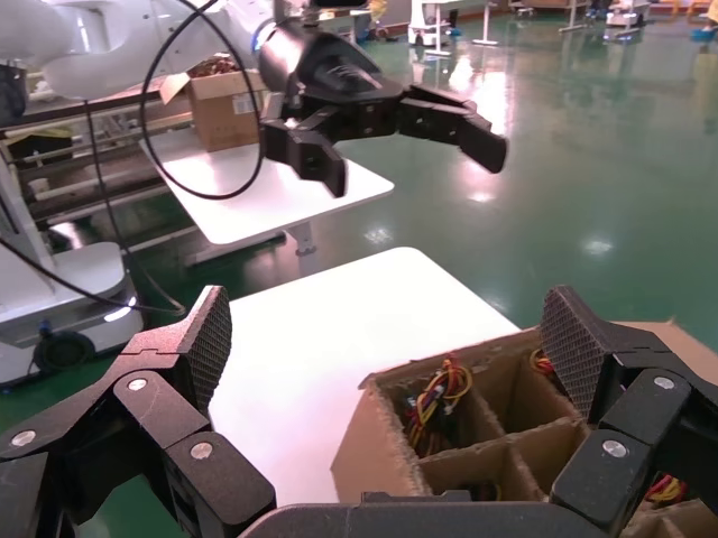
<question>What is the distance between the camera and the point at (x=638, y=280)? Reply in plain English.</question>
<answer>Looking through the camera, the point at (x=638, y=280) is about 1.929 meters away.</answer>
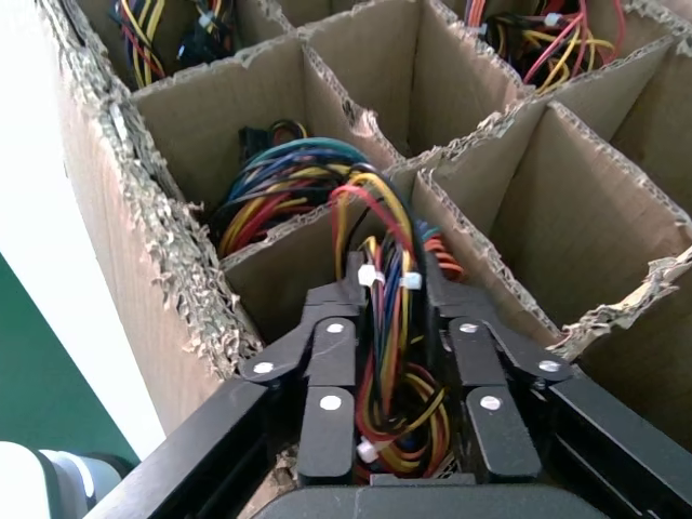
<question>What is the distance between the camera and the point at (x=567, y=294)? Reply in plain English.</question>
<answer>Looking through the camera, the point at (x=567, y=294) is about 0.250 meters away.</answer>
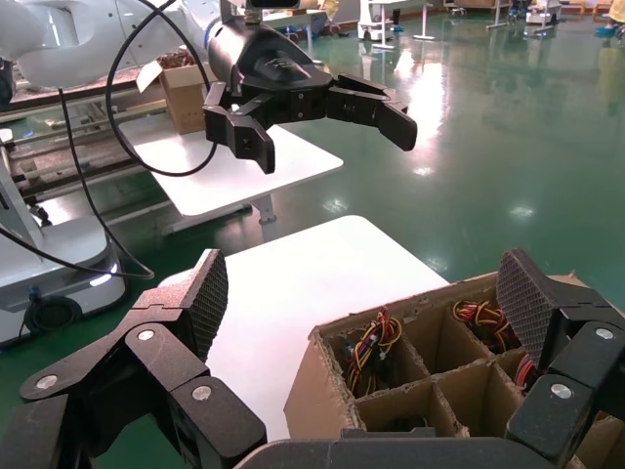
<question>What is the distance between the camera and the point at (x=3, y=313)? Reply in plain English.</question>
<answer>Looking through the camera, the point at (x=3, y=313) is about 1.604 meters away.</answer>
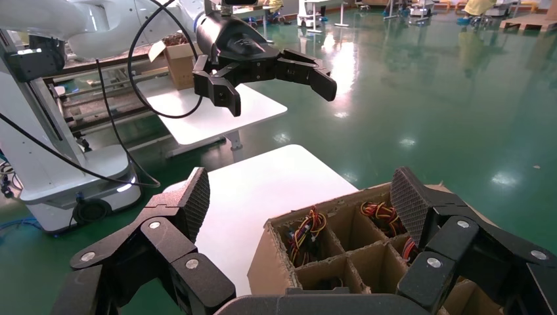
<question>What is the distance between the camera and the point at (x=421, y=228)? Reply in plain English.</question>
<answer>Looking through the camera, the point at (x=421, y=228) is about 0.117 meters away.</answer>
